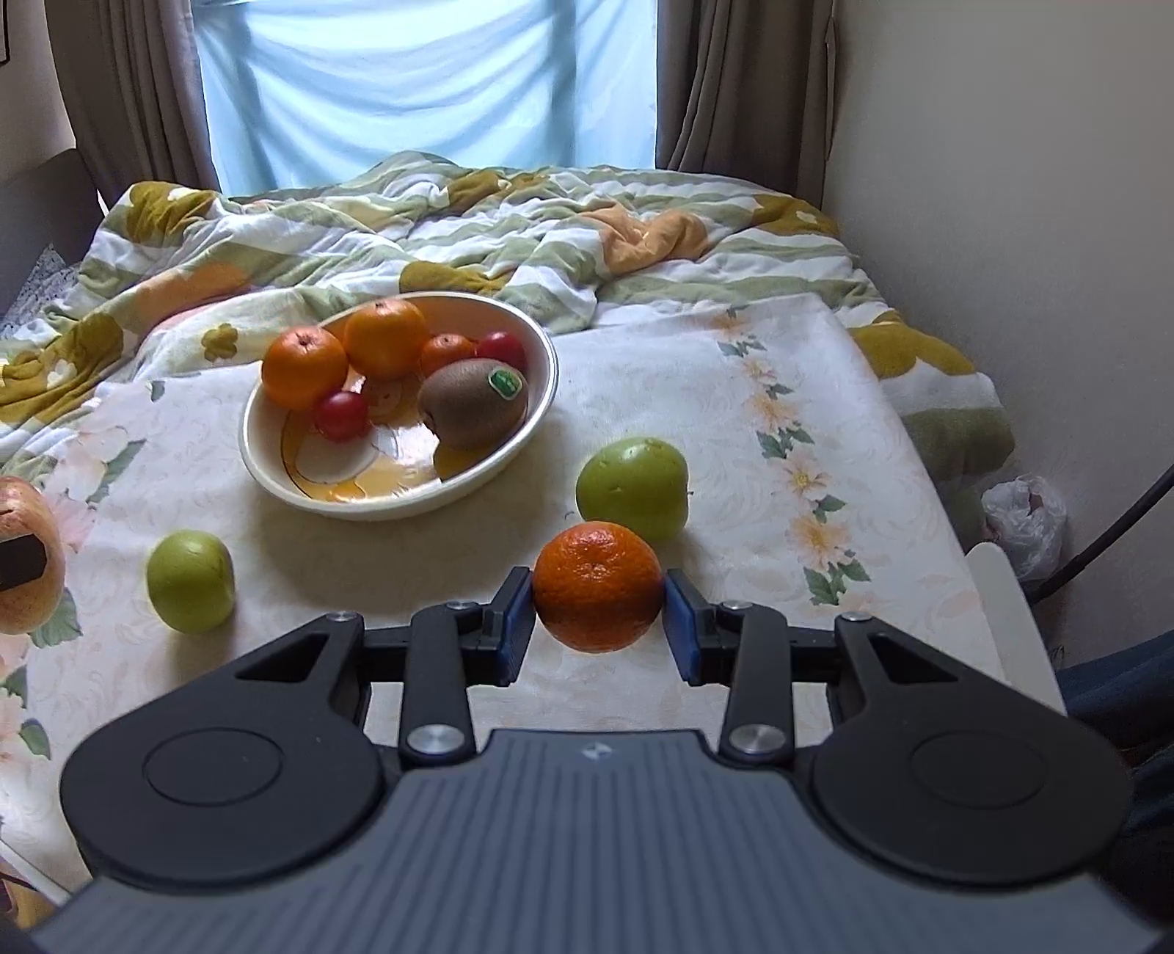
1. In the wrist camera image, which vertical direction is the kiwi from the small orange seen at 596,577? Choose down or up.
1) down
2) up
2
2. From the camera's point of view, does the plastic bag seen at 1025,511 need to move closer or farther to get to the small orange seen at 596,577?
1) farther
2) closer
2
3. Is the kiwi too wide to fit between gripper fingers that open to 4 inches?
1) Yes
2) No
2
